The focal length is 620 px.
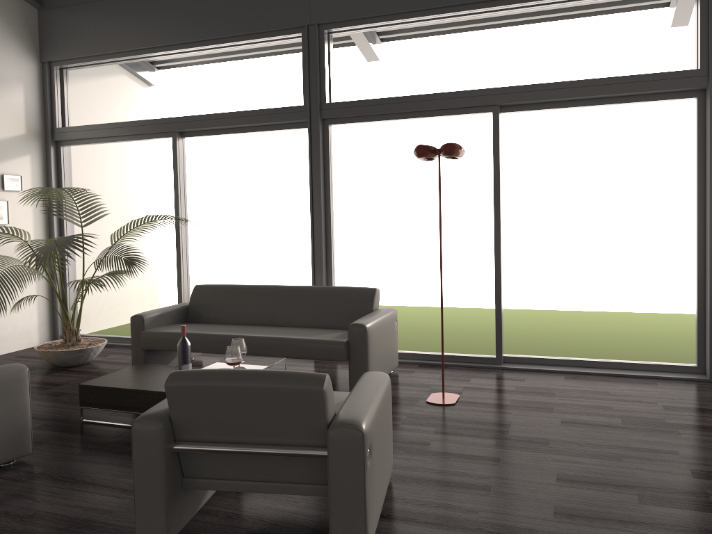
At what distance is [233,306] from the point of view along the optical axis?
5.50 meters

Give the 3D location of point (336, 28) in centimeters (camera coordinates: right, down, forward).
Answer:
(-18, -195, 558)

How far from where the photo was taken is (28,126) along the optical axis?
6.56m

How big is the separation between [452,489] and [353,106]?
3589 mm

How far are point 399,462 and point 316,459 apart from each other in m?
0.99

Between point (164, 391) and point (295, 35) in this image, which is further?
point (295, 35)

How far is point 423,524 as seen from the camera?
260 centimetres

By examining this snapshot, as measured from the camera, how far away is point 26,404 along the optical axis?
3381 mm

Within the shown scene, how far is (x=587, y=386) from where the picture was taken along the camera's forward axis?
462 centimetres

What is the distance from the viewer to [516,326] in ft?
23.4

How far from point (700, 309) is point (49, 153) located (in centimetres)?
652

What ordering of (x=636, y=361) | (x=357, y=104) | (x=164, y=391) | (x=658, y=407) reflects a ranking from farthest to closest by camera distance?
(x=357, y=104) > (x=636, y=361) > (x=658, y=407) > (x=164, y=391)

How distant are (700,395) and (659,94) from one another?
7.51 feet

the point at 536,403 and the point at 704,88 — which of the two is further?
the point at 704,88

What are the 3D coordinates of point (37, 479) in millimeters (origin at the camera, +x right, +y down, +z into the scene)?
(-1630, 1211, 3157)

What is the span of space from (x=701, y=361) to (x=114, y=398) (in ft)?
14.2

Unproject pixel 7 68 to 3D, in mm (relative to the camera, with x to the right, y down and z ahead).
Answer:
(-3575, -1794, 6330)

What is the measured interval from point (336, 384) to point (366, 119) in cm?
236

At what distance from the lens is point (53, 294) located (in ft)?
22.4

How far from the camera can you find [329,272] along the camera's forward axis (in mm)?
5761

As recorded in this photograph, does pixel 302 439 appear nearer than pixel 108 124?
Yes

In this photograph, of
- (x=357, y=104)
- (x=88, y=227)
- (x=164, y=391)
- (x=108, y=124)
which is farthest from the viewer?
(x=88, y=227)

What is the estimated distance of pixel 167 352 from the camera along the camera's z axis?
5.39m
